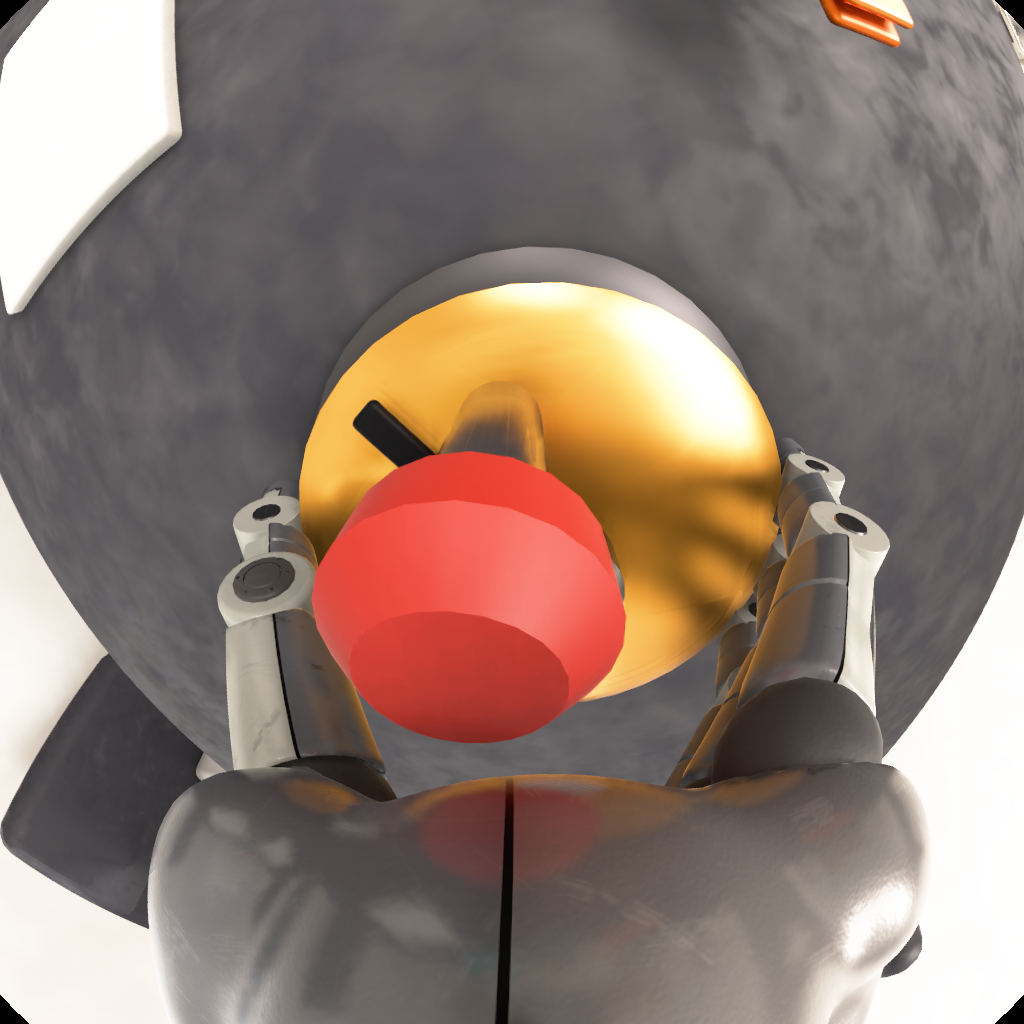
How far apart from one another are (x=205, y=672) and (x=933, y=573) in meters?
0.56

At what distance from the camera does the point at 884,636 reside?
0.22 metres

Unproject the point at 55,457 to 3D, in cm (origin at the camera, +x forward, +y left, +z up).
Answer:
(16.7, 31.3, 3.7)

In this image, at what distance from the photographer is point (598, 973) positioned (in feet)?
0.04

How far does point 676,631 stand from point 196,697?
396 mm

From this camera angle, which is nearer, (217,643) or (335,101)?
(335,101)

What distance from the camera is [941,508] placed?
0.17 meters

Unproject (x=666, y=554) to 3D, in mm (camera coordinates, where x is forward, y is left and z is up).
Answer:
(125, -48, -13)

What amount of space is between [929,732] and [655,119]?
1669mm

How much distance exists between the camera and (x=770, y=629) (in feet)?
0.20

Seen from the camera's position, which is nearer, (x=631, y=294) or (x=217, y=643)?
(x=631, y=294)

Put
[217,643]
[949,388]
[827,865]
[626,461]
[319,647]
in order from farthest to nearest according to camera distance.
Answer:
[217,643], [949,388], [626,461], [319,647], [827,865]

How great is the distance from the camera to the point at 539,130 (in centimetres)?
10.3

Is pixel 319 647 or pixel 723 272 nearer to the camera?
pixel 319 647

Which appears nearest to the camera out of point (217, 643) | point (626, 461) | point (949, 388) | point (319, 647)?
point (319, 647)

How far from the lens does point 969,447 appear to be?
0.15m

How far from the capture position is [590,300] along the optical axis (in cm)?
9.3

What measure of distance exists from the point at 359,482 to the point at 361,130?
12.9 centimetres

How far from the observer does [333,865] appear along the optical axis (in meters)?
0.03

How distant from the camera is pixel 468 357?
0.319 feet

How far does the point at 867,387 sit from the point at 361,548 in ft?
0.70

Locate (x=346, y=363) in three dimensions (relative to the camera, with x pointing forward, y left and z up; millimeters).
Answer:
(138, 59, 53)

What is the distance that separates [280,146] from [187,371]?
0.11 metres
